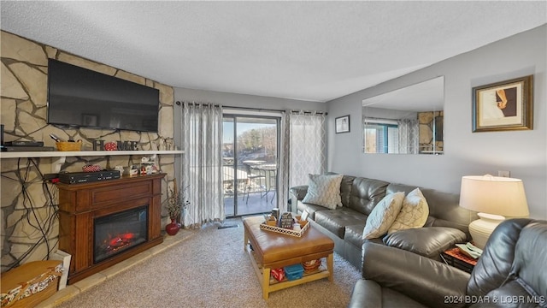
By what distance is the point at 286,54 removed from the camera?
7.17ft

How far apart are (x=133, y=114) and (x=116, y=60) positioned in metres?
0.70

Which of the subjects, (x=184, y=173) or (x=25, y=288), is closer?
(x=25, y=288)

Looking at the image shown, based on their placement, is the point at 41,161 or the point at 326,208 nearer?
the point at 41,161

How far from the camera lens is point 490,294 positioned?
3.51 ft

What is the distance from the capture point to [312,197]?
3273mm

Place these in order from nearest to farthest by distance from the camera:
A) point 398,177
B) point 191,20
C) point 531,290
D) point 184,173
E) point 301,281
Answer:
point 531,290, point 191,20, point 301,281, point 398,177, point 184,173

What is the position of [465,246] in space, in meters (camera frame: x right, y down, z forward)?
(1.52, 0.73, 1.66)

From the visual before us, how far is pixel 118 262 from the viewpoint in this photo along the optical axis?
2383 mm

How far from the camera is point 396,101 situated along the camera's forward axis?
2.94 metres

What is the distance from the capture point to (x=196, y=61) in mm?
2379

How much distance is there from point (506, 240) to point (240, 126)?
11.6 feet

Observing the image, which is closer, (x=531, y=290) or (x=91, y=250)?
(x=531, y=290)

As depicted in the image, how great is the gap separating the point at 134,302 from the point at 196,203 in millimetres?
1730

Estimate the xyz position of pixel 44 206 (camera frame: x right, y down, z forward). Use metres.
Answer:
(-2.29, 0.52, 2.09)

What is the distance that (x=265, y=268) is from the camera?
5.97ft

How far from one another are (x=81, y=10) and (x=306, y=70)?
213 centimetres

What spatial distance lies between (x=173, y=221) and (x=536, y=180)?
4.07 m

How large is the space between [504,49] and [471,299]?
2138mm

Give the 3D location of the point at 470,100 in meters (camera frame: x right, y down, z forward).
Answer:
(2.01, -0.55, 2.14)

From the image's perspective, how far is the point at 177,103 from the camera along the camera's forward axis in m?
3.40

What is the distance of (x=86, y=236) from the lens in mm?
2137

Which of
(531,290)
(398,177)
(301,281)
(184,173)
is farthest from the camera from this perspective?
(184,173)
